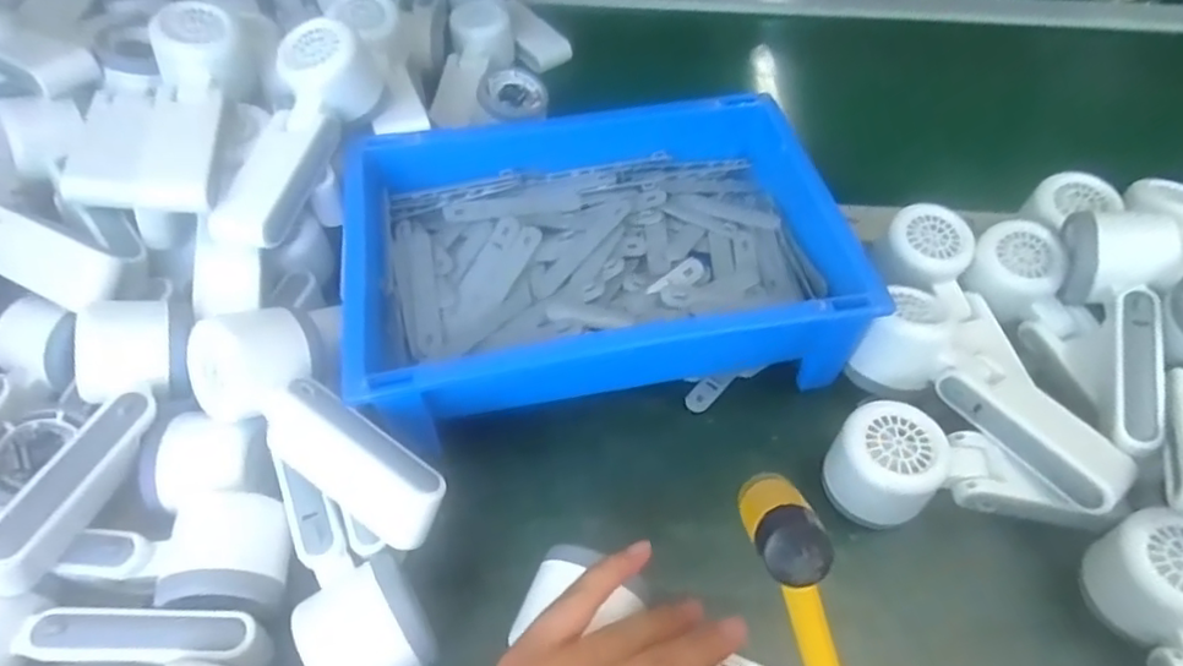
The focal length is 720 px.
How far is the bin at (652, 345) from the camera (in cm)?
48.6
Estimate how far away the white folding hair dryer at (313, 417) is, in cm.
36.8
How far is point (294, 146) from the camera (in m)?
0.44
